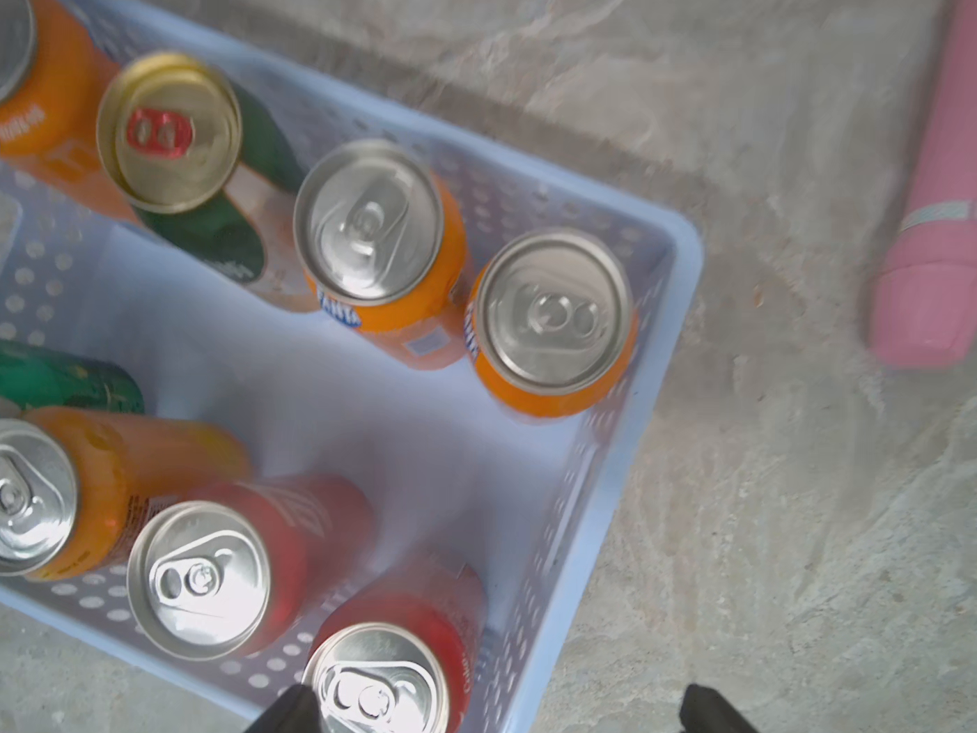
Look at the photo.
Which side of the fingers is the pink tube at pixel (939,273) on, and how far over? Report lengths in cm. 21.2cm right
My camera shows the pink tube at pixel (939,273); should I move up or down in this frame to point straight at it? up
pointing line of jaws within 4cm of the light-blue basket at pixel (502,488)
Answer yes or no. no
With 7cm more along my pointing direction, would I still be short of the pink tube at pixel (939,273)? Answer yes or no. yes
